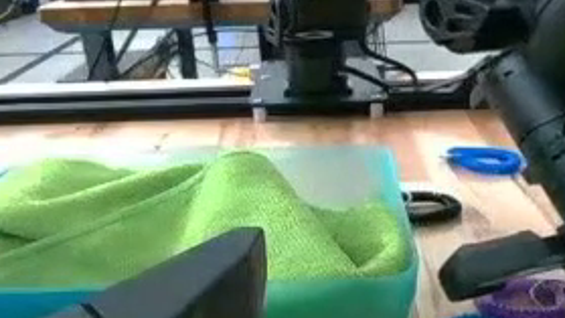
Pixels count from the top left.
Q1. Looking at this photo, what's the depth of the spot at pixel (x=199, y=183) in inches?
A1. Approx. 15 in.

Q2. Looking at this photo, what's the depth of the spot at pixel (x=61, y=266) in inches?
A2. Approx. 14 in.

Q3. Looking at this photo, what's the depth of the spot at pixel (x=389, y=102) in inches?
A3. Approx. 27 in.

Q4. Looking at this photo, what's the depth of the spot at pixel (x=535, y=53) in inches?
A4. Approx. 12 in.

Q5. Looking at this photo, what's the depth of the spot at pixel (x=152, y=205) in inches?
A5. Approx. 14 in.

